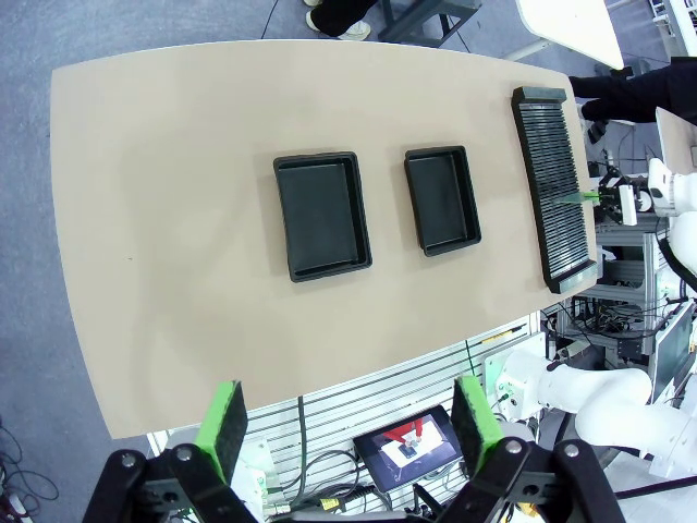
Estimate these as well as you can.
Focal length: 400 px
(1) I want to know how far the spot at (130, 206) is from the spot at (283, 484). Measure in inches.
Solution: 25.3in or so.
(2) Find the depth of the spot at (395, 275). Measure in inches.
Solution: The camera is 27.3in from the spot at (395, 275).
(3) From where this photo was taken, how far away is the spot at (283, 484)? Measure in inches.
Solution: Roughly 30.0in from the viewpoint.
